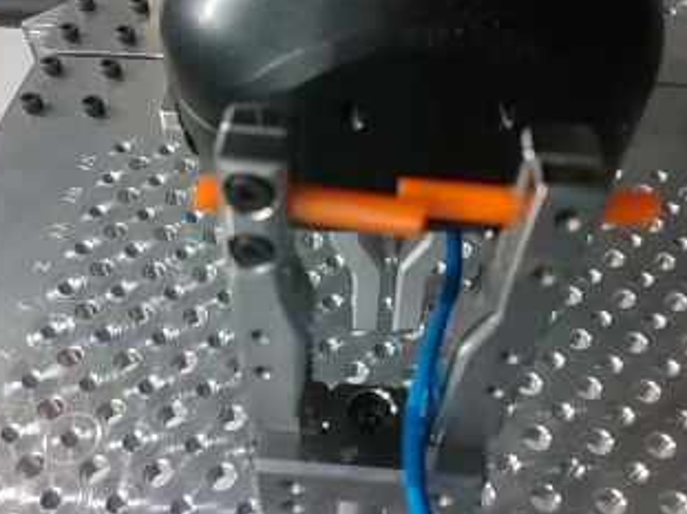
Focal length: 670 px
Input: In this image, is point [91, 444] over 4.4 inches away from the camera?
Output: Yes.
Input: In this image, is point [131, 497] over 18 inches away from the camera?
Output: No.
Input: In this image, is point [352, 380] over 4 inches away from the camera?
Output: Yes.
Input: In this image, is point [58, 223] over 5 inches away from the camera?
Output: Yes.
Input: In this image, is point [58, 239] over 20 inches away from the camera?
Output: No.
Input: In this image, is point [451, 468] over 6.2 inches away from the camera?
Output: No.
